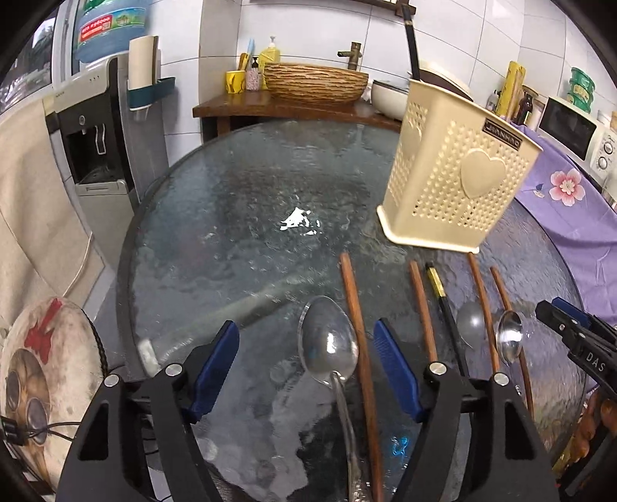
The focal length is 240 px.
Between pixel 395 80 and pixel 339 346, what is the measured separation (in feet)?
4.064

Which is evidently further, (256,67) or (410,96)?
(256,67)

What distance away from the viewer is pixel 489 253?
24.7 cm

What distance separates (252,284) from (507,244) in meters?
0.373

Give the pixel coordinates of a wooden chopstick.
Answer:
(357, 328)

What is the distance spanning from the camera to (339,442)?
109mm

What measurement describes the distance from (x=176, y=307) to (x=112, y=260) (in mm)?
1049

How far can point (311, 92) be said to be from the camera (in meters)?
0.618

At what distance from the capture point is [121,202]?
23.88 inches

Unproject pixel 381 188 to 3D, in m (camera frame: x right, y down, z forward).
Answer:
(0.103, -0.100, 0.311)

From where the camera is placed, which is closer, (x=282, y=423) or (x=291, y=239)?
(x=282, y=423)

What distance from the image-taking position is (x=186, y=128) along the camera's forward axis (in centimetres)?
70.8

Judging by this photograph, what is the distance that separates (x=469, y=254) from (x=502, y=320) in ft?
0.331

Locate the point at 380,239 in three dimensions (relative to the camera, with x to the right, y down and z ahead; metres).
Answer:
(0.074, -0.021, 0.235)

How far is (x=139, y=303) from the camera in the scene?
15.2 cm

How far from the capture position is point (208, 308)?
0.528ft

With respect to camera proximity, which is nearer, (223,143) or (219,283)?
(219,283)

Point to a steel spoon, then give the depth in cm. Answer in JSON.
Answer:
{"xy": [328, 344], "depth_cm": 13.5}

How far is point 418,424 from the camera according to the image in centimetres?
11.6
